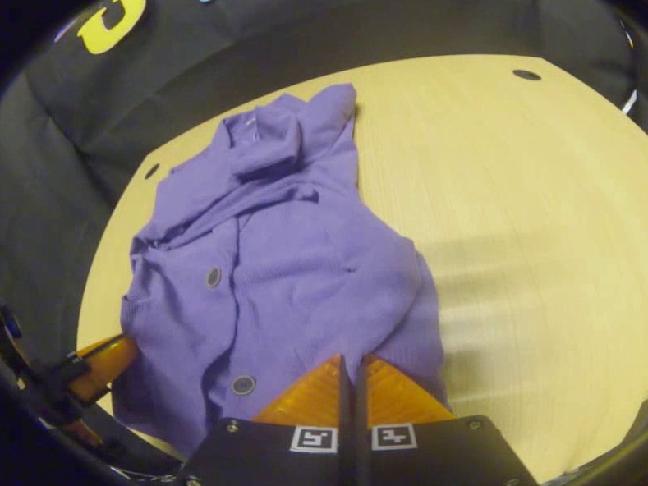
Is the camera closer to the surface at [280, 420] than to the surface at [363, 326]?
yes

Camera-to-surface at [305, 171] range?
0.268m

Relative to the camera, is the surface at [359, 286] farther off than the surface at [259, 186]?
no

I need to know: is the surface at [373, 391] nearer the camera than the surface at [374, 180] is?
yes

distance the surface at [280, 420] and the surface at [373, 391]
0.045m

